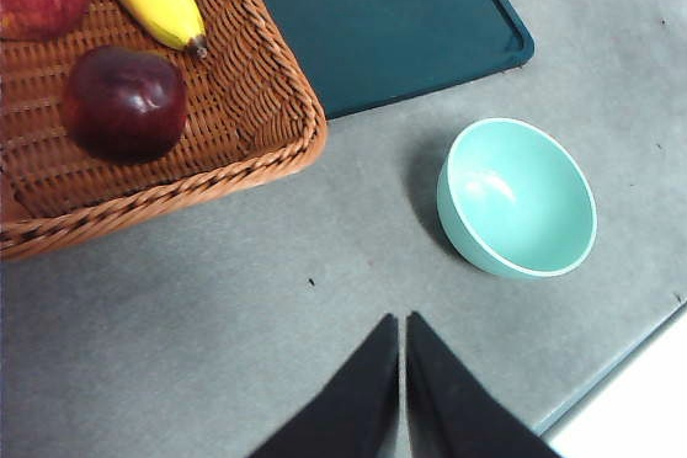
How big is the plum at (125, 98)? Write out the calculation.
Physical size ≈ 6.2 cm
Endpoints: (114, 163), (135, 49)
Size in the image = sqrt((135 - 114)^2 + (163 - 49)^2) = 116 px
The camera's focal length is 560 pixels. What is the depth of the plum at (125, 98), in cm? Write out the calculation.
Depth = focal length * physical size / size in the image = 560 * 6.2 / 116 = 29.9 cm
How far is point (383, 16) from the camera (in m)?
0.481
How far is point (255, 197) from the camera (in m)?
0.364
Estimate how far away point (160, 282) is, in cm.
31.9
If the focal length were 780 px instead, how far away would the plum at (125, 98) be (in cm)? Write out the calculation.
Depth = focal length * physical size / size in the image = 780 * 6.2 / 116 = 41.7 cm
